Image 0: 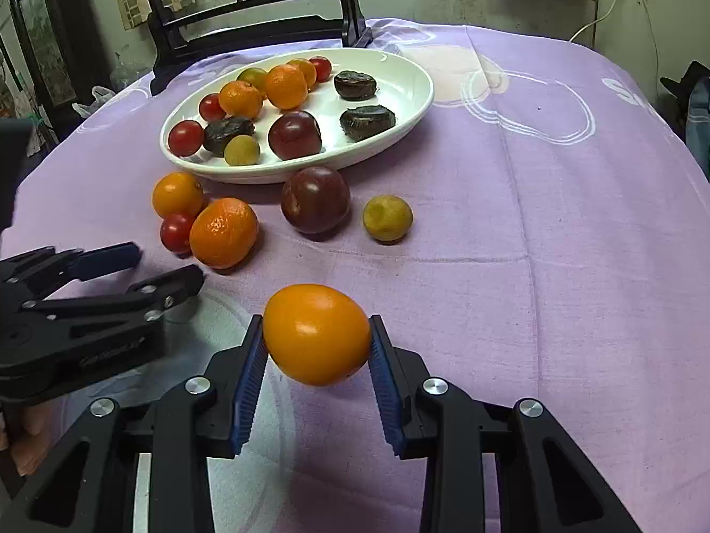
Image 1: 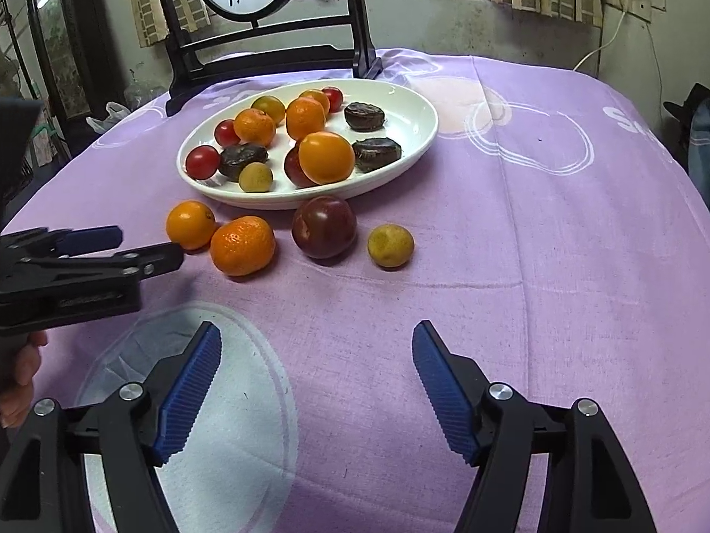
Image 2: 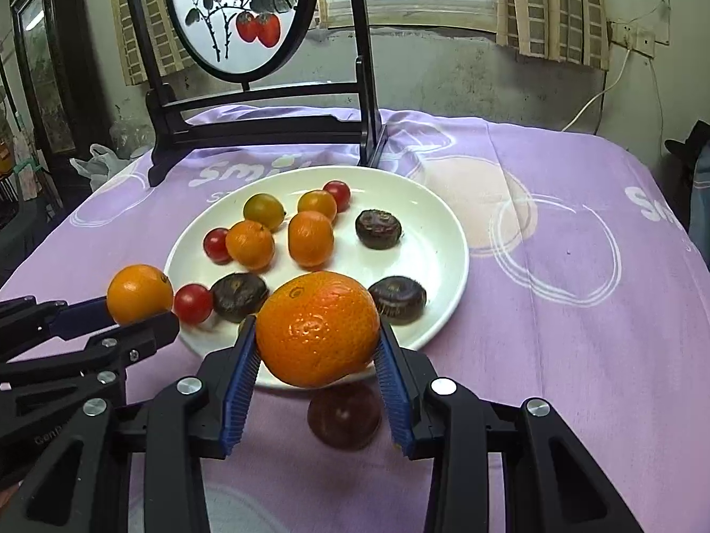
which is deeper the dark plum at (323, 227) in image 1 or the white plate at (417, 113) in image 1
The white plate, it's more distant.
